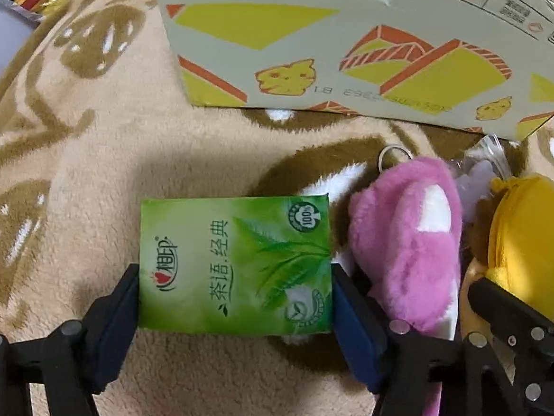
1. To set a cup at the far left of the pair in the image, next to which object should it go, the green tissue pack at x=248, y=264 or the pink plush toy at x=406, y=221?
Options: the green tissue pack | the pink plush toy
the green tissue pack
2. Reading the picture like a line of English text, which of the green tissue pack at x=248, y=264 or the pink plush toy at x=406, y=221 would you reach first?
Options: the green tissue pack | the pink plush toy
the green tissue pack
